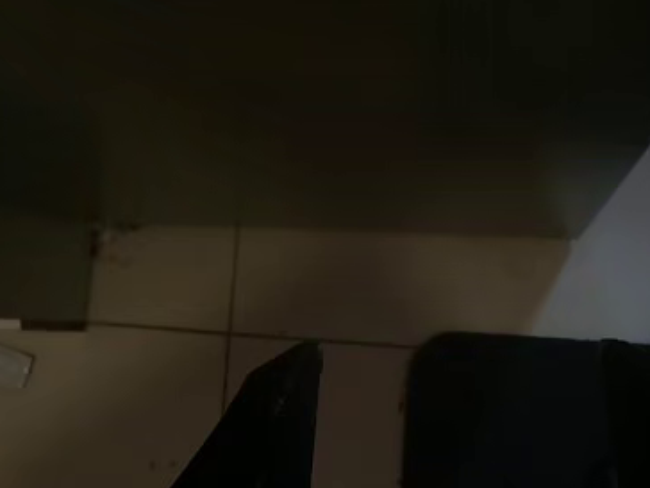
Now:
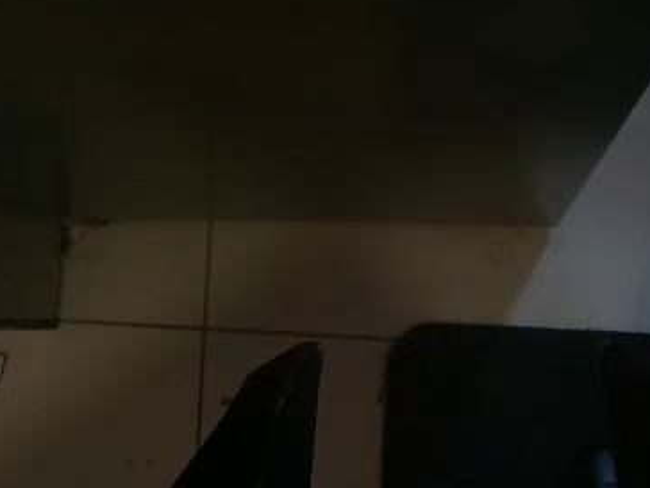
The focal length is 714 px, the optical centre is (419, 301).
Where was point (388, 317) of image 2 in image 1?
[410, 325]
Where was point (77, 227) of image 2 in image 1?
[107, 232]
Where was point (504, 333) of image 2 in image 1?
[524, 343]
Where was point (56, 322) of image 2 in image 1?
[84, 325]
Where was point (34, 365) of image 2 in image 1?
[62, 366]
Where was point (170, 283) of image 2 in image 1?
[196, 288]
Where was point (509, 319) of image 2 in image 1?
[531, 329]
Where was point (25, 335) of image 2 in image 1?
[54, 337]
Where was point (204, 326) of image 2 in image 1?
[229, 331]
